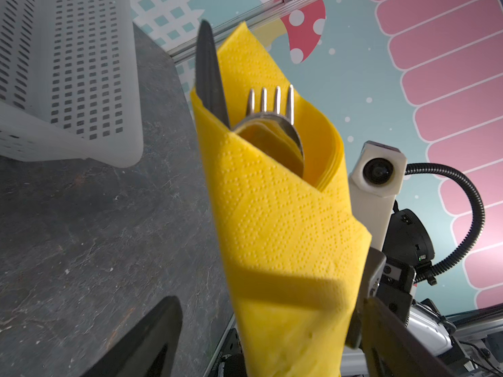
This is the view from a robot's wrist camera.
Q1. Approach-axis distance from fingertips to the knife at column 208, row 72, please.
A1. Around 2.4 centimetres forward.

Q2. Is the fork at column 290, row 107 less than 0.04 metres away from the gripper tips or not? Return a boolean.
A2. false

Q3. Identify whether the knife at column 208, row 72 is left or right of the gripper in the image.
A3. Left, that's it.

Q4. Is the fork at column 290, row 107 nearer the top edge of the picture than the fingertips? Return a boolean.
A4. True.

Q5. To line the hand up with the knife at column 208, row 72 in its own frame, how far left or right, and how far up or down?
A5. Go 2.0 centimetres left and 8.4 centimetres up.

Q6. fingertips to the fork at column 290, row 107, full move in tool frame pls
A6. The gripper should go 1.0 centimetres right, 7.0 centimetres up and 3.8 centimetres forward.

